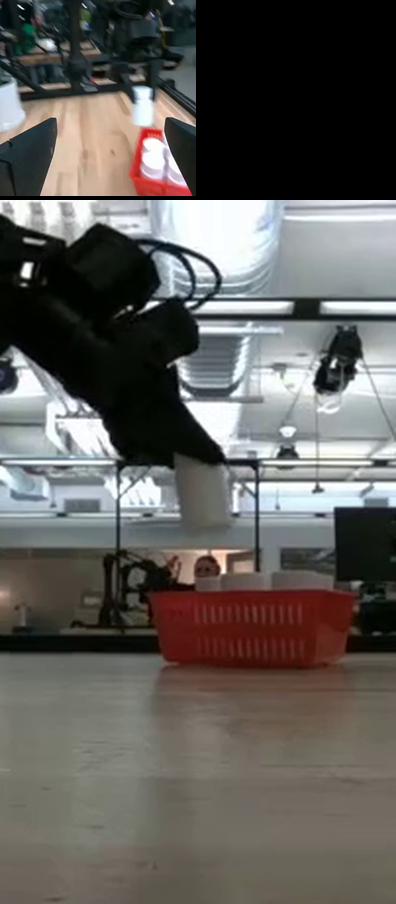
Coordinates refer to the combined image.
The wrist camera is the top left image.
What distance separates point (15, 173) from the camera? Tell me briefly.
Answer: Point (15, 173) sits 0.062 meters from the camera.
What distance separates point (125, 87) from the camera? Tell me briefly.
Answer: Point (125, 87) sits 0.330 meters from the camera.
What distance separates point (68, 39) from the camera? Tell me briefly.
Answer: Point (68, 39) sits 0.657 meters from the camera.
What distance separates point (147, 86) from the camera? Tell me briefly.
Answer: Point (147, 86) sits 0.342 meters from the camera.
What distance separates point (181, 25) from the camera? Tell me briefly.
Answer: Point (181, 25) sits 4.675 meters from the camera.
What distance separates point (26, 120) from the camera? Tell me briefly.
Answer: Point (26, 120) sits 0.601 meters from the camera.
